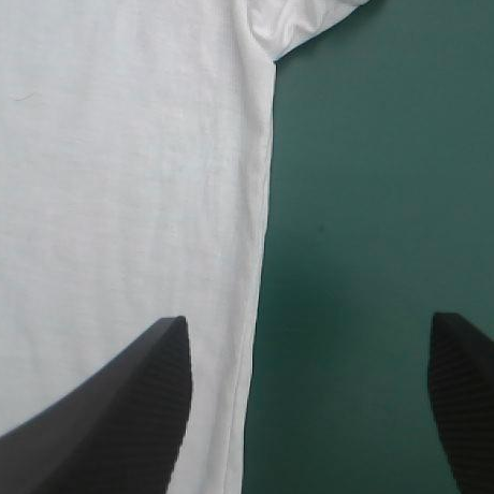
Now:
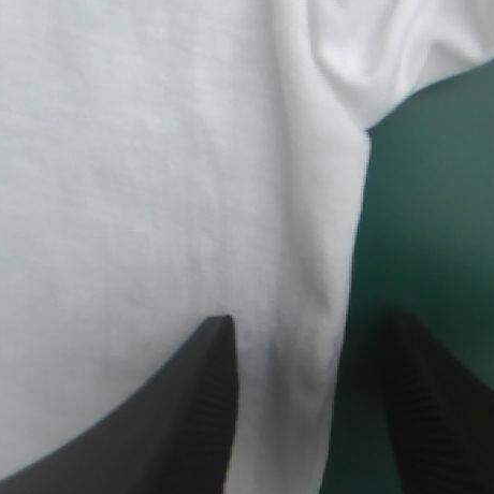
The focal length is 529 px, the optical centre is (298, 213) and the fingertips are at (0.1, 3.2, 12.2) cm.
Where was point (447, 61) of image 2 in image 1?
[302, 34]
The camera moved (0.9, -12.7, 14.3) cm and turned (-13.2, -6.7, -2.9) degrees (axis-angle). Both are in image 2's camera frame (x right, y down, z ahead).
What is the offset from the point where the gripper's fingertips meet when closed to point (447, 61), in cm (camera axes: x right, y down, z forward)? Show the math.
Same point in image 1: (302, 34)
Lens distortion: small
With the camera's turn undone = (302, 34) rotated by (13.2, 6.7, 2.9) degrees = (382, -117)
Parallax in y = -117 - 61 = -178 px
Pixels from centre = -117 - 213 = -330 px
Depth = (focal length · move down - pixels from centre · move ahead) / parallax = (529 · (-12.7) - (-330) · 14.3) / (-178) = (-6718.3 - (-4719)) / (-178) = -1999.3 / (-178) = 11.2 cm
Right of the camera = (x - centre x) · depth / focal length = (447 - 298) · 11.2 / 529 = 3.2 cm
Down from the camera = (y - centre y) · depth / focal length = (61 - 213) · 11.2 / 529 = -3.2 cm
From the fingertips = (right, down, depth) - fingertips = (3.2, -3.2, 11.2) - (0.1, 3.2, 12.2) = (3.1, -6.4, -1.0) cm
Is that point where the fingertips would close? no
